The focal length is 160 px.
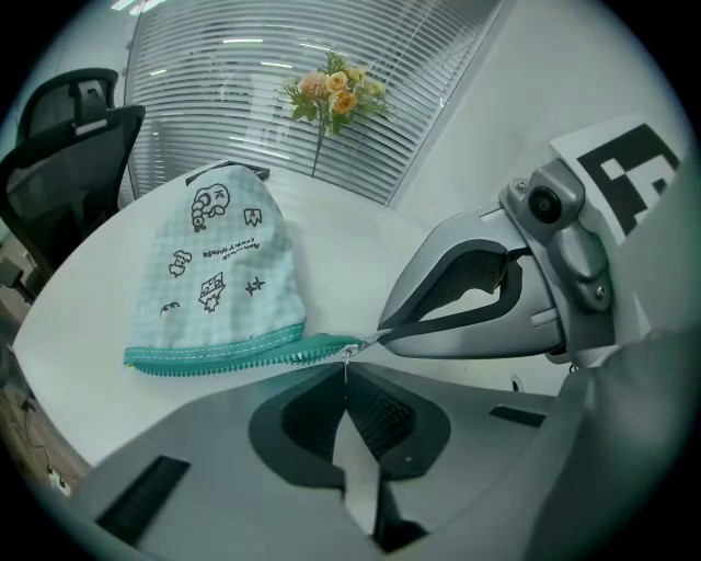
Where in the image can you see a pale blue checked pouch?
(214, 267)

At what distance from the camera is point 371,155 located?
40.1 cm

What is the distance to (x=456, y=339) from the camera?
0.072 meters

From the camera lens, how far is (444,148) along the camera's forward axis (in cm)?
36.7

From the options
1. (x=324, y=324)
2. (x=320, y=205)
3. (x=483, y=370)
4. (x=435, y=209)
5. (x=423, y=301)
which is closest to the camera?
(x=423, y=301)

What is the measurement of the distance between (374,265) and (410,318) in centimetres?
16.5

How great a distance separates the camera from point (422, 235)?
1.474 ft

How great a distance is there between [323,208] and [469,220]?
0.980 feet

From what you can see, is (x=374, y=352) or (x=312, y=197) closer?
(x=374, y=352)

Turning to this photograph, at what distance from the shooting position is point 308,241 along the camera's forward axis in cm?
23.2

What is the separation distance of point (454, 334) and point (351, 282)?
15.0 centimetres

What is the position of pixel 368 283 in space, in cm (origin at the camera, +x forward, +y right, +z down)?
(22.2, 2.5, 0.3)

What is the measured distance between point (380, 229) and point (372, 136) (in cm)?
27.5

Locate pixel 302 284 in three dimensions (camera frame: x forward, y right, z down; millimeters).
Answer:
(178, -52, 4)

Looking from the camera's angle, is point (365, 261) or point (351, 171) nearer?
point (365, 261)

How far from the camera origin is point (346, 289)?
0.200 m

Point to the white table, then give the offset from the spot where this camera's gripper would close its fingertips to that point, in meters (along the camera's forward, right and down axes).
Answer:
[362, 235], offset (0.197, 0.015, -0.141)

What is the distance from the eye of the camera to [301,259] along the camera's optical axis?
203 mm

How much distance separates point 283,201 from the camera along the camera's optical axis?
28.5 centimetres
